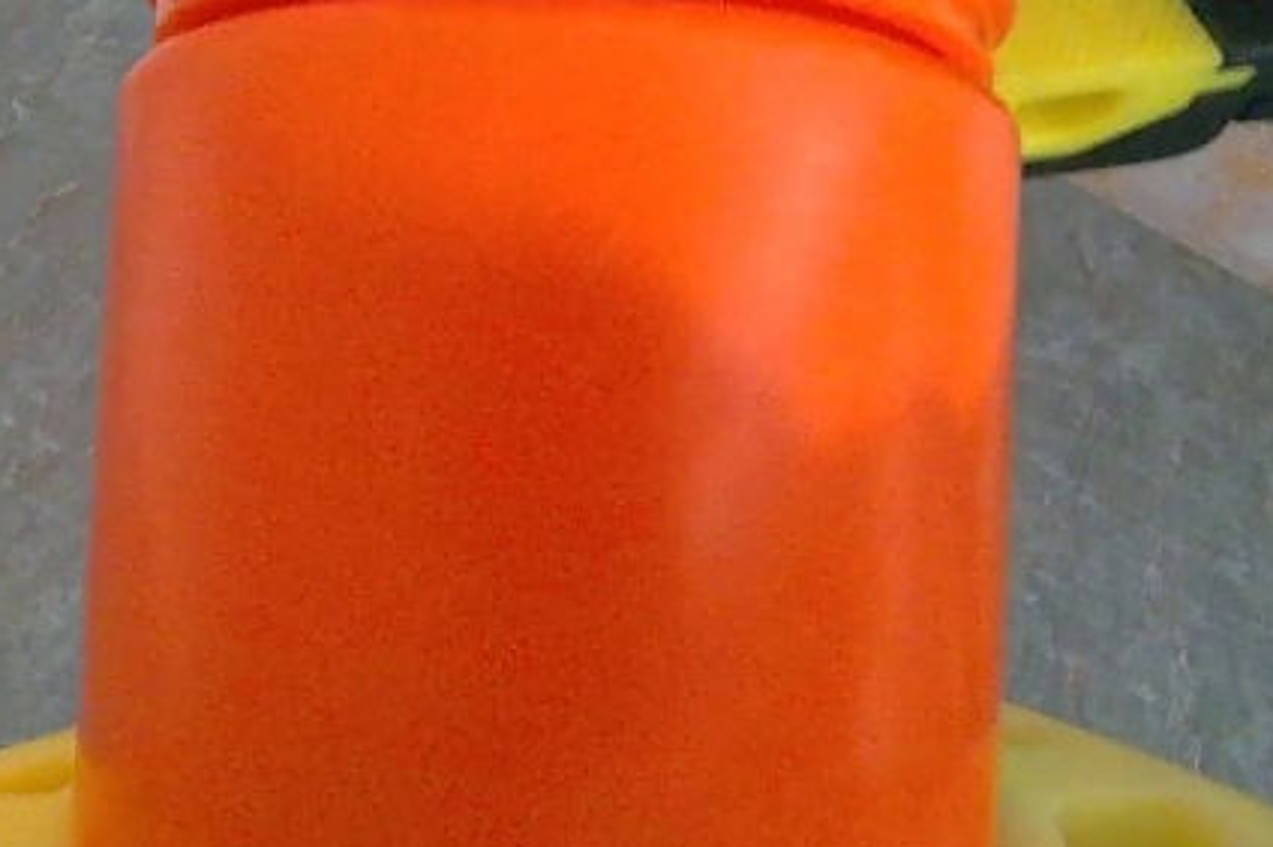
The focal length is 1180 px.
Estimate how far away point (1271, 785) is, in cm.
35.3
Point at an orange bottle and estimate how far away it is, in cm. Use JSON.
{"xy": [547, 569], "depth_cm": 5.1}
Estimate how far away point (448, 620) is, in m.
0.05
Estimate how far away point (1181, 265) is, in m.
0.56
